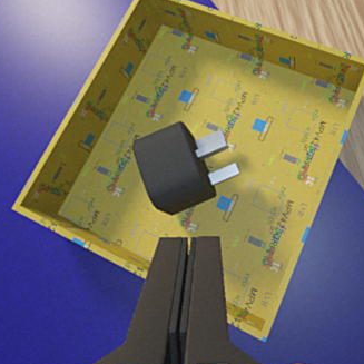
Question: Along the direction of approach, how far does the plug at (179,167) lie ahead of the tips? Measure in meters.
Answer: 0.095

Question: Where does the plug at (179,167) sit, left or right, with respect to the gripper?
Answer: left

